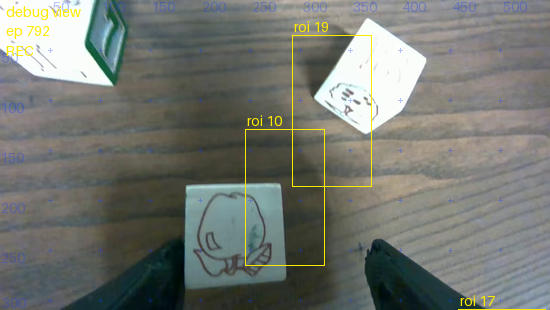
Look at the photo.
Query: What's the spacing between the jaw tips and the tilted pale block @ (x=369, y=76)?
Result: 3.0 inches.
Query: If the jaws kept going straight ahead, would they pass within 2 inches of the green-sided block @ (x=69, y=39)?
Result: No.
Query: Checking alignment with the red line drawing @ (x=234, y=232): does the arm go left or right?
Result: Left.
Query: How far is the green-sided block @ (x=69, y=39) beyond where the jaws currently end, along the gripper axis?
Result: 1.1 inches.
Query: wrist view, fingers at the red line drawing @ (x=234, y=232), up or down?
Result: Up.
